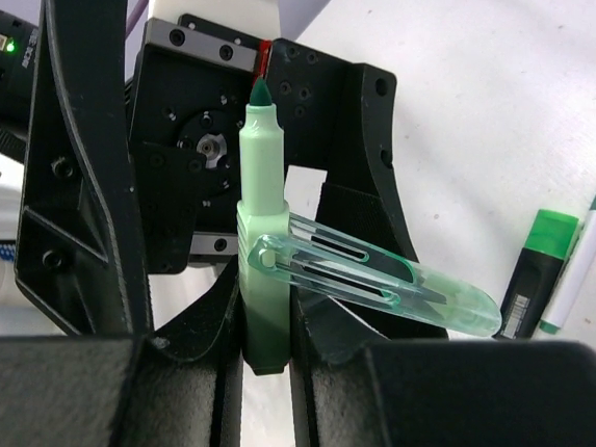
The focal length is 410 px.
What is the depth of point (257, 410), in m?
0.448
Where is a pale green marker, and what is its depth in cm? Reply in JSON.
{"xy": [261, 208], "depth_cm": 9.9}
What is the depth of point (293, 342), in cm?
8.8
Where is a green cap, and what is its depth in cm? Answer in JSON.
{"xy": [552, 229], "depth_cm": 29.4}
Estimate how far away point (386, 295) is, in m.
0.108
